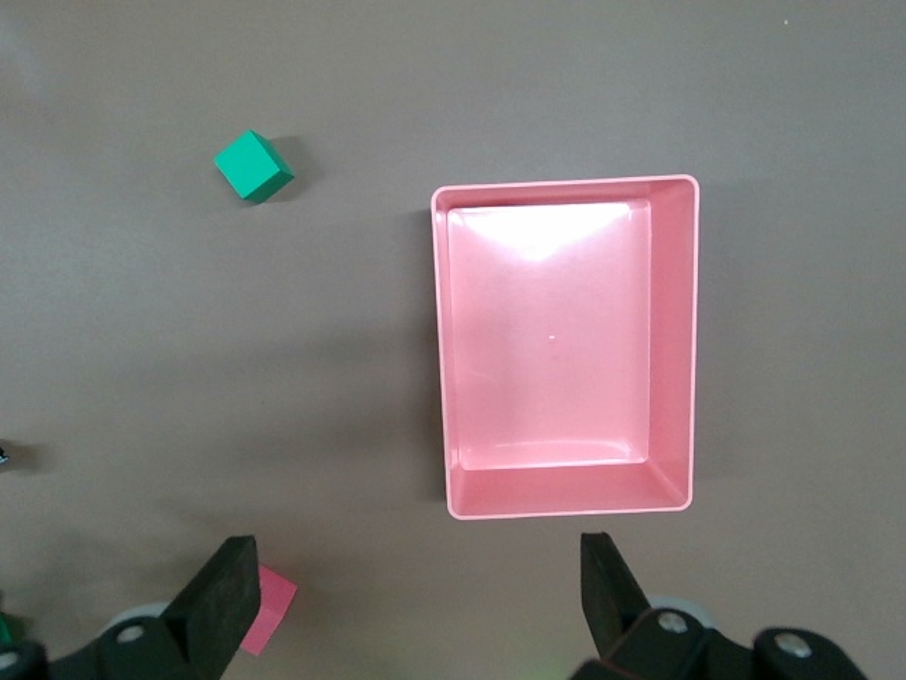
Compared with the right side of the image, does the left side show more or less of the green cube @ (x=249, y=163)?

more

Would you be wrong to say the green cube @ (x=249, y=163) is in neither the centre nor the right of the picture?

no

